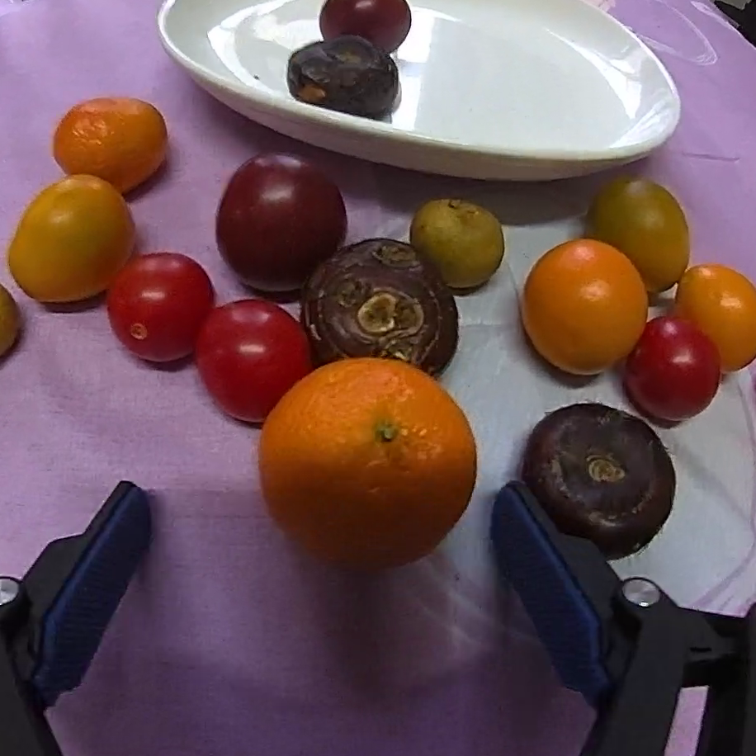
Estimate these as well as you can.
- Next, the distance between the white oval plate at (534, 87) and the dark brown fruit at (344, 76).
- around 11.0 centimetres
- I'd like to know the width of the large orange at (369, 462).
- around 4.3 centimetres
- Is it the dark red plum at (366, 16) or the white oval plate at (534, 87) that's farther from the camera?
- the white oval plate
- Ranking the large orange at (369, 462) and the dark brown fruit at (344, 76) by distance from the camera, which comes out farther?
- the dark brown fruit
